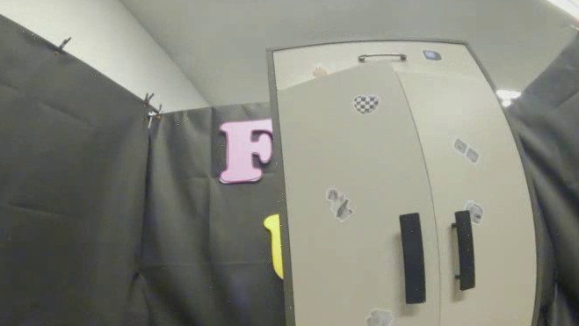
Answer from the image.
Prompt: how far pixel <338, 294> from pixel <334, 287>
Measure in cm.
Response: 1.4 cm

Prompt: how far pixel <212, 170> from pixel <193, 122>
Measure in cm.
Response: 21.7 cm

Prompt: how far pixel <168, 290> from pixel <336, 168>
Measure in cm.
Response: 71.4 cm

Prompt: Which sits closer to the camera, pixel <336, 168> or pixel <334, 287>, in this frame?
Response: pixel <334, 287>

Prompt: Is pixel <193, 122> nearer the camera than pixel <168, 290>, or is it the reverse?
Response: pixel <168, 290>

Prompt: Which is nearer to the camera, would you say: pixel <338, 294> or pixel <212, 170>?
Response: pixel <338, 294>

